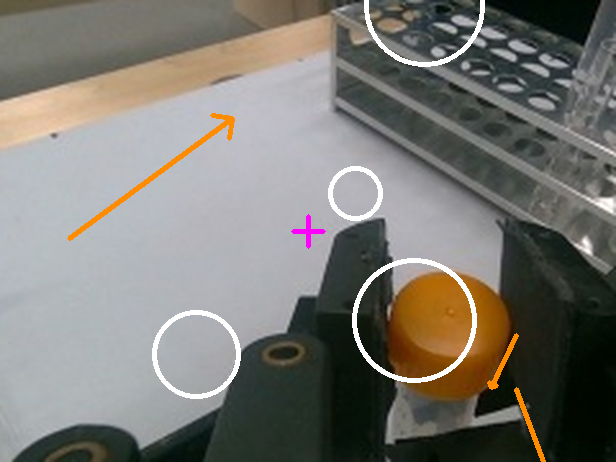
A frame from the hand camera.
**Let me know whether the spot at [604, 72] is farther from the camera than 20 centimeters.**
yep

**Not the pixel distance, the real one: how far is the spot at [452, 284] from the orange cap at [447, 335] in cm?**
Close to 0.9 centimeters.

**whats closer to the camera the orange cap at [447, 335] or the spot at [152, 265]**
The orange cap at [447, 335] sits closer.

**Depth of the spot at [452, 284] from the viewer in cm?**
Close to 8.4 centimeters.

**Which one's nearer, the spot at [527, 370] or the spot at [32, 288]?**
Closer: the spot at [527, 370]

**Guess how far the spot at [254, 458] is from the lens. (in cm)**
That's 5.4 centimeters.

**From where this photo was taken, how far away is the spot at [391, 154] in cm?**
I'd say 37.6 centimeters.

